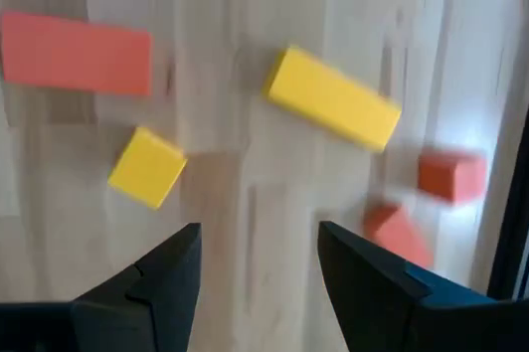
**Question:** Exercise: find the lateral displacement from the fingertips to the yellow block at pixel column 311, row 88. (in centimetres) Number only. Positive means right.
**Answer:** 3.6

**Question:** How far up or down in the gripper frame must the TCP shift to be aligned with the yellow block at pixel column 311, row 88? (in centimetres) Number only. Positive means down.
**Answer:** -3.9

**Question:** how far in front of the tool tip is the yellow block at pixel column 311, row 88, along the approach
(in centimetres) Number only.
**Answer:** 10.0

